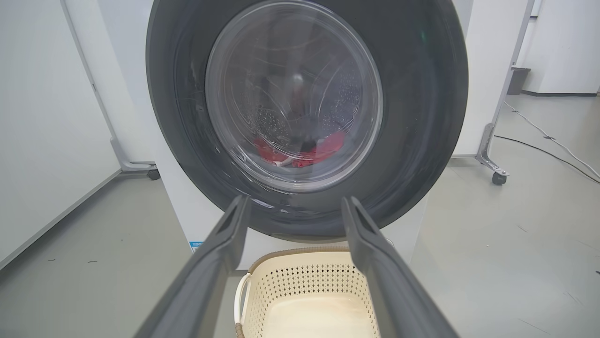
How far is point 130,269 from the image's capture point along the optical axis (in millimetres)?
687

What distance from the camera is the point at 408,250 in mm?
592

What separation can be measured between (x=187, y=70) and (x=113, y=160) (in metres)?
1.06

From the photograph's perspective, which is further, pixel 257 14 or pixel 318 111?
pixel 318 111

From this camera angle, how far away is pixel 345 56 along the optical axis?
0.40 m

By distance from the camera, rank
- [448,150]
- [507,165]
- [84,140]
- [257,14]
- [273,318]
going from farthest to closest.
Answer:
[507,165] → [84,140] → [273,318] → [257,14] → [448,150]

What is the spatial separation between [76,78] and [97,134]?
249 mm

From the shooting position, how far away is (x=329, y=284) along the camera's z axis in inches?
22.50

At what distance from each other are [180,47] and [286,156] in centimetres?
27.7

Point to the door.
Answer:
[421, 117]

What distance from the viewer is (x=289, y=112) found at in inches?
18.79

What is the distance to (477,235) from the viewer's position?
29.20 inches

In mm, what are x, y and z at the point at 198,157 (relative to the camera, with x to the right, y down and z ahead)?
(-200, -44, 441)

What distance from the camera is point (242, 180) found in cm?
46.2

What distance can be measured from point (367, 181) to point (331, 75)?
0.21m

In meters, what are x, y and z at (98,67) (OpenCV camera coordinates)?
(-0.895, -0.501, 0.957)

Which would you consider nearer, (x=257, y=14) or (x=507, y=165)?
(x=257, y=14)

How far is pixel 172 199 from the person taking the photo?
0.53 meters

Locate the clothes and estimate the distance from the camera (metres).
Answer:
(324, 148), 0.493 metres
